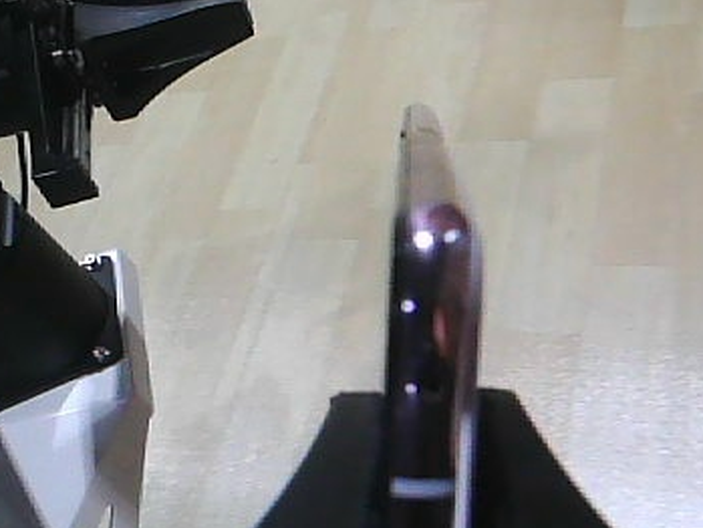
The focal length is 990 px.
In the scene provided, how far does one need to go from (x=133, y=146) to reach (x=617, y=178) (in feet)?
2.680

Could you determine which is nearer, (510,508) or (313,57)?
(510,508)

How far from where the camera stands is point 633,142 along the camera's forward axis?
151.2cm

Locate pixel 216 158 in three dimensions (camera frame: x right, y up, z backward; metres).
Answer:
(-0.241, 0.191, -1.805)

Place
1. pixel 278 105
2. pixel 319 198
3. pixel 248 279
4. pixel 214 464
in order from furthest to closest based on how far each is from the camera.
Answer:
pixel 278 105 > pixel 319 198 > pixel 248 279 > pixel 214 464

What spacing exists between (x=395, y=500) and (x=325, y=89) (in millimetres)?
1775

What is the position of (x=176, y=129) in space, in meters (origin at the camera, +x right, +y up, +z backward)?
(-0.320, 0.246, -1.847)

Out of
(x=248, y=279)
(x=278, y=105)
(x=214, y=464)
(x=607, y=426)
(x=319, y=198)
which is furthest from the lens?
(x=278, y=105)

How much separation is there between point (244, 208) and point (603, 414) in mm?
771

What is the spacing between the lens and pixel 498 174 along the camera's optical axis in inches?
61.62

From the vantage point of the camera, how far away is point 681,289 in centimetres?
133.7

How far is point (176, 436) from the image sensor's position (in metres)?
1.328

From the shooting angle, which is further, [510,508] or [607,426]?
[607,426]

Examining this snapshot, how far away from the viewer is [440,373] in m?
0.098

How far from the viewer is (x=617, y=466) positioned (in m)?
1.098

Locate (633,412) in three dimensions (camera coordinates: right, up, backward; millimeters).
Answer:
(320, -169, -1124)

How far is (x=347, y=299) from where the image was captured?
4.976 feet

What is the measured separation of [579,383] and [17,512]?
2.953ft

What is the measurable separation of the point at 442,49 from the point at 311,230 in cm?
43.2

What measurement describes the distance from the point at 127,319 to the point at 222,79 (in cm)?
140.9

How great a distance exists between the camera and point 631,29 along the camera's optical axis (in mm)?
1652

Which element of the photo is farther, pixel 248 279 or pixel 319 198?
pixel 319 198

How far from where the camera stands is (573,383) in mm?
1311
